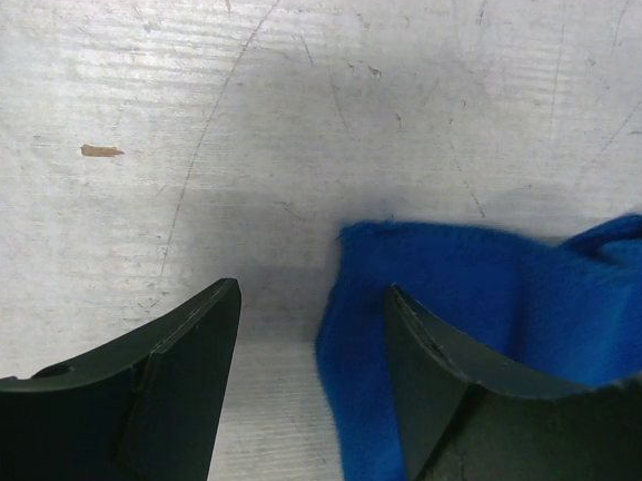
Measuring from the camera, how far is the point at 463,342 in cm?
9.2

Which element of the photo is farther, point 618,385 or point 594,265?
point 594,265

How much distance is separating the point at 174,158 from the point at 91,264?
1.84 inches

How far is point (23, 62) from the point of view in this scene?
0.129 meters

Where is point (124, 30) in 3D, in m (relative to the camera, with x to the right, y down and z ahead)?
(-0.058, -0.062, 0.129)

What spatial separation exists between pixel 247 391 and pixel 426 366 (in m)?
0.105

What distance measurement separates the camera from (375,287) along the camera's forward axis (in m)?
0.163

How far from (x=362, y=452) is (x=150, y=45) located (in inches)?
6.54

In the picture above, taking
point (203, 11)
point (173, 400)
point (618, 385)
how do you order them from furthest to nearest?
point (203, 11) > point (173, 400) > point (618, 385)

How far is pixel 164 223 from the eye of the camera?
0.148 meters

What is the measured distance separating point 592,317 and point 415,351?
0.108 meters

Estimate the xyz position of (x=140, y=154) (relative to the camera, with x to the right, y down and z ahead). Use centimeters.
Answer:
(-5.8, -2.8, 14.0)

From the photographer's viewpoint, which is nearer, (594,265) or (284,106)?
(284,106)

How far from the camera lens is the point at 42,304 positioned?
0.151m

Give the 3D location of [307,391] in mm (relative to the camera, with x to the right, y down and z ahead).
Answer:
(-5, 60, 175)

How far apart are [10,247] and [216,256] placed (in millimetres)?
67

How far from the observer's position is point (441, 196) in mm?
157

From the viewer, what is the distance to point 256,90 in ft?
0.455

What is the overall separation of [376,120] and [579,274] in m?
0.095

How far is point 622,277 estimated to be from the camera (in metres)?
0.163

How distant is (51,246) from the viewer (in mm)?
145

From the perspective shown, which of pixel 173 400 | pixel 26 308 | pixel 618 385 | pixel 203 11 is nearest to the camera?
pixel 618 385

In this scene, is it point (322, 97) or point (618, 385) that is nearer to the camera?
point (618, 385)
